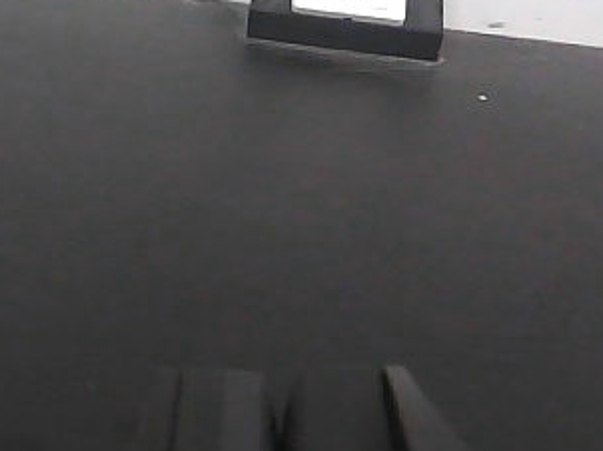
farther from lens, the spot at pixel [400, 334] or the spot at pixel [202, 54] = the spot at pixel [202, 54]
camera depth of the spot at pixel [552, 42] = 84.0 cm
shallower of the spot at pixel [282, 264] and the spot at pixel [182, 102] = the spot at pixel [282, 264]
